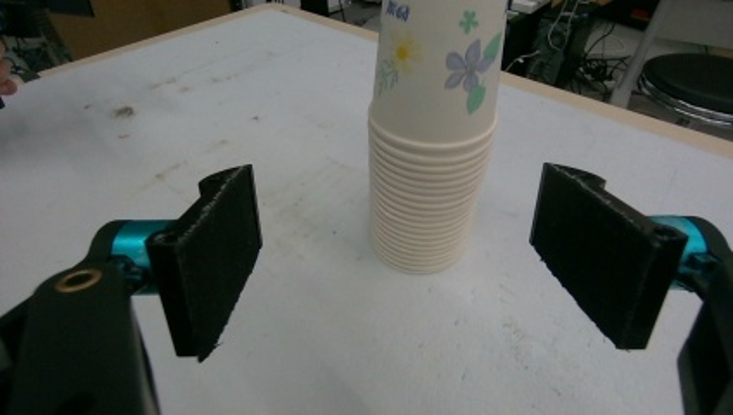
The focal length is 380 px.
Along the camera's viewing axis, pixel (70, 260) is 27.6 centimetres out.
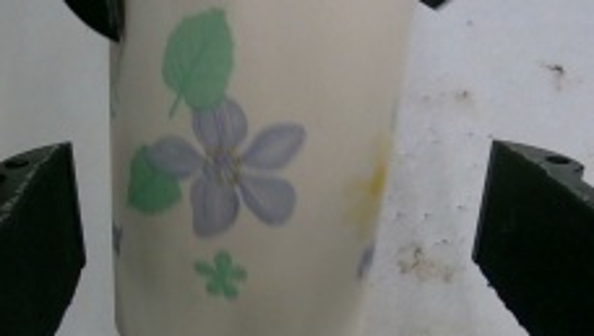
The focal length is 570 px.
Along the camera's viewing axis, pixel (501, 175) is 9.2 centimetres out.
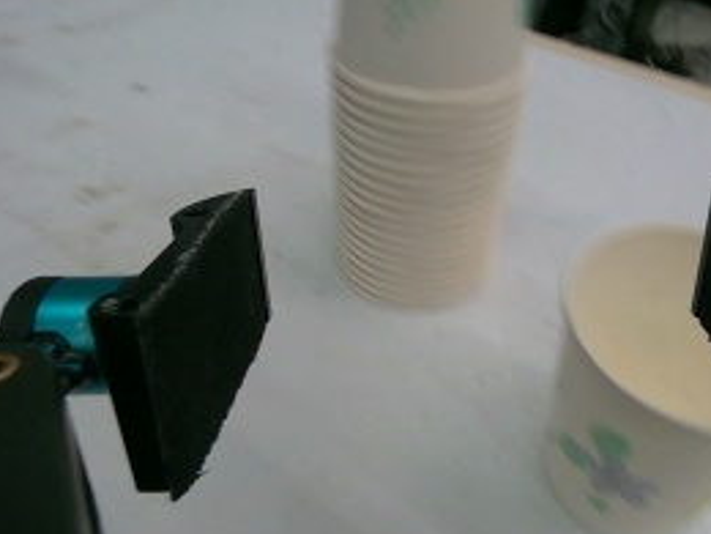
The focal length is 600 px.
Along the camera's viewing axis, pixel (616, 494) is 15.8 centimetres out.
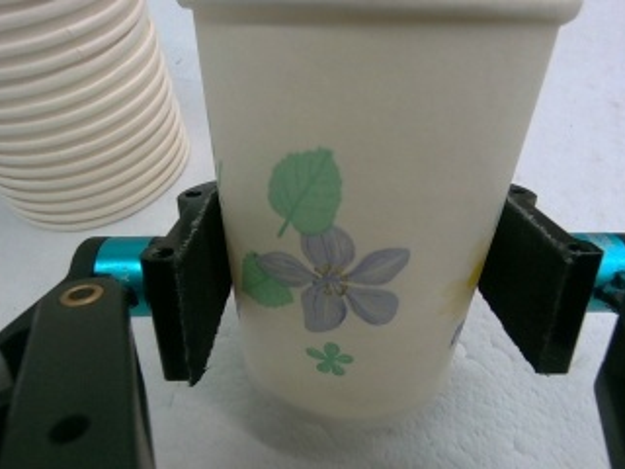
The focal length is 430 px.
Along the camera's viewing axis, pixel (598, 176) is 17.0 centimetres out.
